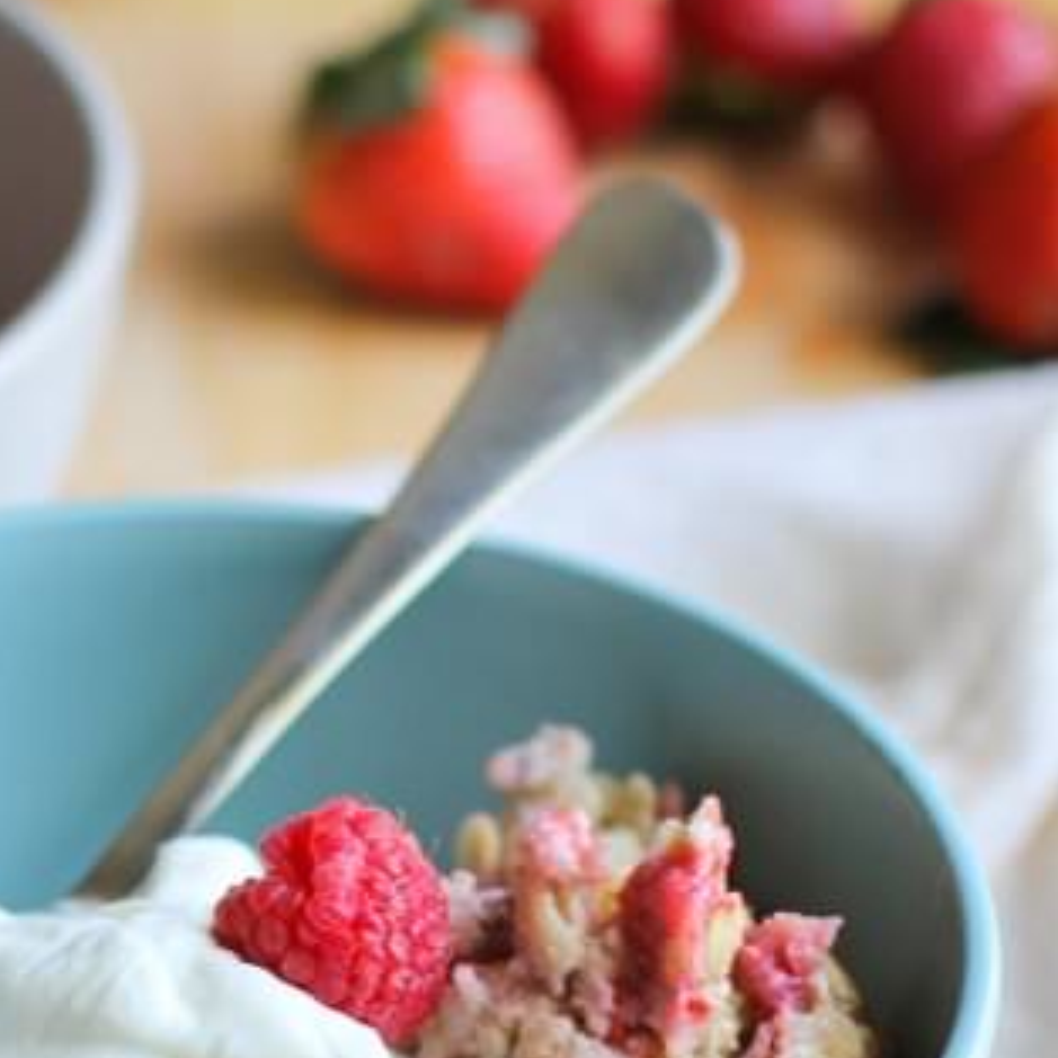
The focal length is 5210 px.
Looking at the picture, what's the actual width of the raspberry located at 346,917?
Answer:
0.8 in
I'd like the distance from the camera to the raspberry located at 346,917.
Answer:
18.9 in
Give me the depth of the metal spoon located at 420,532.
Answer:
21.3 in
How far away does the strawberry located at 437,163 sit from the point where this was shot?
Answer:
27.8 in
